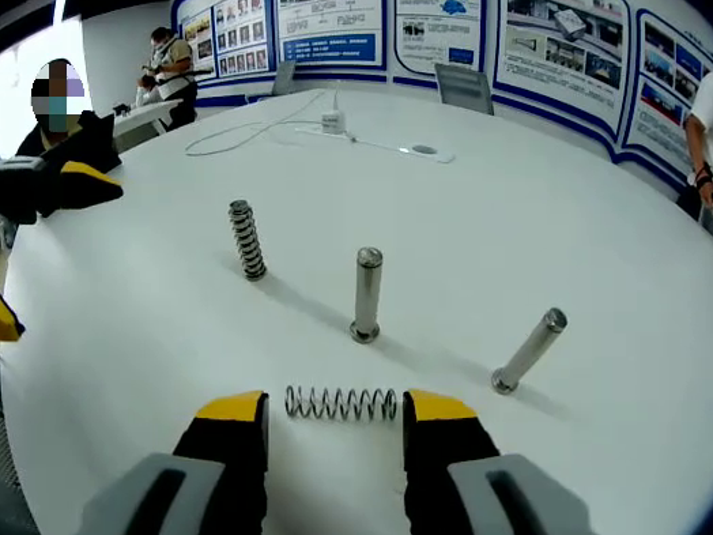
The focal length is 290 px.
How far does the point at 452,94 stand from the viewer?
1.125 m

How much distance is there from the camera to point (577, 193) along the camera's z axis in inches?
13.67

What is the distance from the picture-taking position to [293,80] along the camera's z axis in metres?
2.337

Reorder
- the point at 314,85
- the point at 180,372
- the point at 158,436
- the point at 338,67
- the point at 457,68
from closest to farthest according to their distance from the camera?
the point at 158,436 → the point at 180,372 → the point at 457,68 → the point at 338,67 → the point at 314,85

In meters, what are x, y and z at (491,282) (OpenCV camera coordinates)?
(0.101, 0.012, 0.197)

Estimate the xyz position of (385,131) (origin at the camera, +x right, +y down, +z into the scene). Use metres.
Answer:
(0.058, -0.254, 0.492)

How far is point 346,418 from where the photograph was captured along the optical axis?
0.124m

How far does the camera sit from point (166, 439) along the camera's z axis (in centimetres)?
10.3

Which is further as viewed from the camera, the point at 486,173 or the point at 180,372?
the point at 486,173

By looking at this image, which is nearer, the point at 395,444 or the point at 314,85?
the point at 395,444

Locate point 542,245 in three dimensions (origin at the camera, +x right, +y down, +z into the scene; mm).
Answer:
(181, -20, 236)

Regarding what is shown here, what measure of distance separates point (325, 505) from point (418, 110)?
824mm

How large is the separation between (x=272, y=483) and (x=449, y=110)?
93.2 centimetres

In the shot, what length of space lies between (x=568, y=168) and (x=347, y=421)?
613 millimetres

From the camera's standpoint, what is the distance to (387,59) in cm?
179.2

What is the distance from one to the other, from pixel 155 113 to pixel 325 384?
2.274 m

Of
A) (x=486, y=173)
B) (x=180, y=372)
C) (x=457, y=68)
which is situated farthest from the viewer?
(x=457, y=68)

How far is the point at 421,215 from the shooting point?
0.265 metres

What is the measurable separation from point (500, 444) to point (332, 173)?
1.045 feet

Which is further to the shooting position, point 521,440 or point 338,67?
point 338,67

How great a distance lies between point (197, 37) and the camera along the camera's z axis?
246.8 cm

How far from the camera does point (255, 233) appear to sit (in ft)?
0.580

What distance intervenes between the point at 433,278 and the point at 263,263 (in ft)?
0.400
